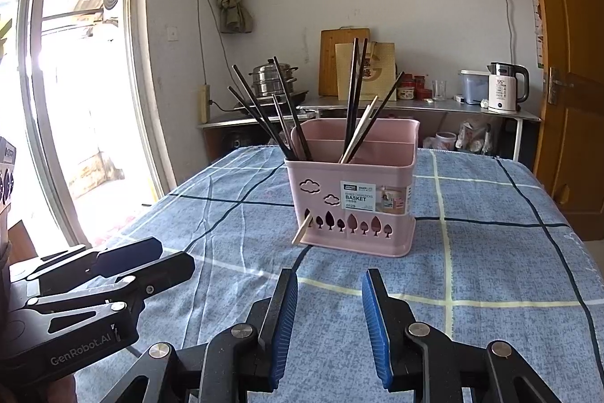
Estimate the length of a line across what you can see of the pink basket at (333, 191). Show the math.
True size ≈ 13.6 cm
Edge pixels: (290, 183), (411, 188)
Size in pixels = √((411 − 290)² + (188 − 183)²) = 121 px
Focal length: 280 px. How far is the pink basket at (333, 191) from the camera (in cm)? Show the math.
Distance = focal length × true size / size in pixels = 280 × 13.6 / 121 = 31.5 cm
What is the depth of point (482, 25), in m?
1.163
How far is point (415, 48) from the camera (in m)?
1.372
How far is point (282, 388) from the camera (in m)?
0.180
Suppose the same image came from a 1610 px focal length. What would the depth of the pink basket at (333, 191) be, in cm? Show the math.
Distance = focal length × true size / size in pixels = 1610 × 13.6 / 121 = 181.0 cm
